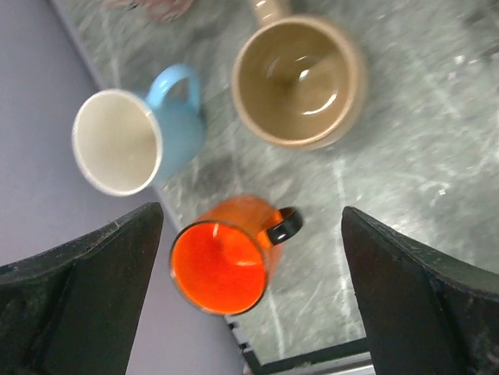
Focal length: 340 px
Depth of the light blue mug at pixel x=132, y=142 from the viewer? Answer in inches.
Approx. 12.7 in.
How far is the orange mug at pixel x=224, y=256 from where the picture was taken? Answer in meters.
Approx. 0.362 m.
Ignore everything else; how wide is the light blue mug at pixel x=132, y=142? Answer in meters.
Approx. 0.071 m.
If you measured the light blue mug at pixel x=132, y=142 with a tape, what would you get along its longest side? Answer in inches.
Approx. 4.6 in.
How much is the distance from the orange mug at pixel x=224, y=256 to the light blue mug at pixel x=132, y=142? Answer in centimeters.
Approx. 15.1 cm.
